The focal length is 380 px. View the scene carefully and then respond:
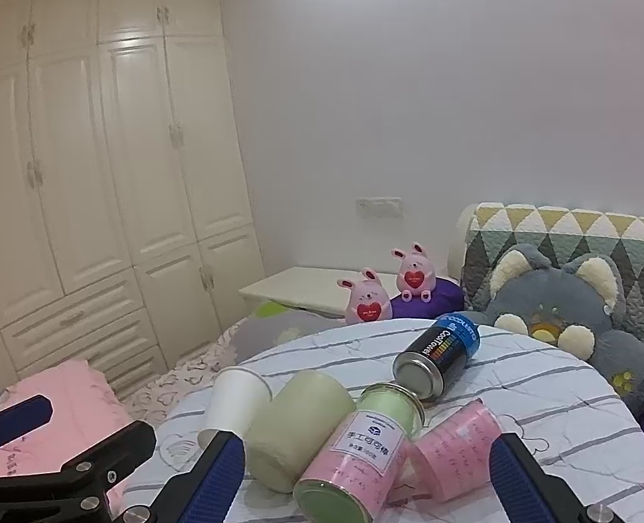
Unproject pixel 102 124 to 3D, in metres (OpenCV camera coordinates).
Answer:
(-1.140, -0.763, 1.682)

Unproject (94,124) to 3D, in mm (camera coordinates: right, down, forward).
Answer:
(-1174, -761, 1651)

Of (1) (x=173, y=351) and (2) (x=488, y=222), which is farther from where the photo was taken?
(1) (x=173, y=351)

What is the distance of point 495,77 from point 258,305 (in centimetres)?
142.4

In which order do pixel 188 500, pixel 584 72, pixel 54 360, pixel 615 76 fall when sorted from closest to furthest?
pixel 188 500 < pixel 615 76 < pixel 584 72 < pixel 54 360

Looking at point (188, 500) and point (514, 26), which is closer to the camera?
point (188, 500)

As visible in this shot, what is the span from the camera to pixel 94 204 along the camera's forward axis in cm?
169.4

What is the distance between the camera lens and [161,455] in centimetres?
37.3

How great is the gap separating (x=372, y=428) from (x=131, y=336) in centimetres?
189.5

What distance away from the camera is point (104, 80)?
1646mm

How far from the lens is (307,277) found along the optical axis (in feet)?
6.26

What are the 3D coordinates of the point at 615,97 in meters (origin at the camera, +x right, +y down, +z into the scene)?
(0.837, -0.556, 0.831)

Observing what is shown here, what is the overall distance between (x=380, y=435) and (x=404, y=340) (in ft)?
0.93

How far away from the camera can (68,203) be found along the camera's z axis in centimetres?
159.7

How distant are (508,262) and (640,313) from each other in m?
0.40

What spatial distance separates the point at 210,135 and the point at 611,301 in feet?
6.91

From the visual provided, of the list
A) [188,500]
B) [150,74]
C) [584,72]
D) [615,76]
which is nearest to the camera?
[188,500]

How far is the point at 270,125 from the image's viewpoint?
78.57 inches

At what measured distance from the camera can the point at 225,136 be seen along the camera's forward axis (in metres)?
2.19

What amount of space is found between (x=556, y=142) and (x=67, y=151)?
2.08 meters

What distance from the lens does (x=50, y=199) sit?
1.53 metres

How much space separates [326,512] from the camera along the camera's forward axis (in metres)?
0.24

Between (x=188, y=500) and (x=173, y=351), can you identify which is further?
(x=173, y=351)
